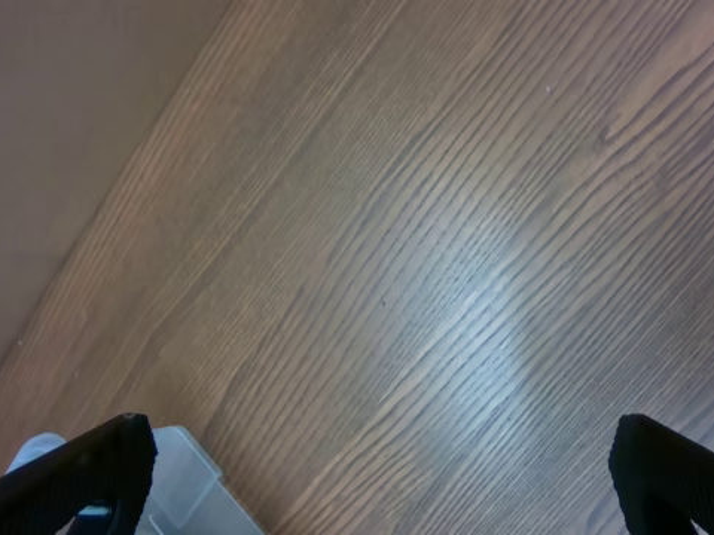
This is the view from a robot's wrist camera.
the point at (x=522, y=222) depth from viewpoint (m) ... 0.365
distant one of the point at (x=441, y=393), the point at (x=253, y=185) ... point at (x=253, y=185)
the container near (x=194, y=483) camera distance (m) ... 0.457
the point at (x=671, y=46) camera depth (m) ... 0.333
